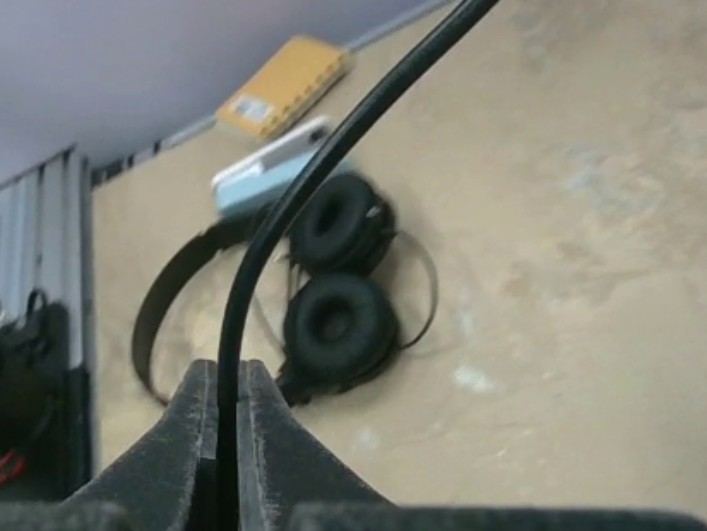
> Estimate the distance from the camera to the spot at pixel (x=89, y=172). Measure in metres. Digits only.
0.713
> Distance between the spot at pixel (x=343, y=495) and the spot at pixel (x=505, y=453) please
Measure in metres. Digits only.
0.336
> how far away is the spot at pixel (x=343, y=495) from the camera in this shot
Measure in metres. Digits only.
0.079
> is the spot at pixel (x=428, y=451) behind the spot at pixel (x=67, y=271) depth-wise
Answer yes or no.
no
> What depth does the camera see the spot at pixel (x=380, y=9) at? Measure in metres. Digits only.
0.690
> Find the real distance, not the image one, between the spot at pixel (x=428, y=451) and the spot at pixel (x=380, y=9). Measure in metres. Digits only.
0.433
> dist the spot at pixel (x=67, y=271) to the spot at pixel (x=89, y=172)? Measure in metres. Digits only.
0.147
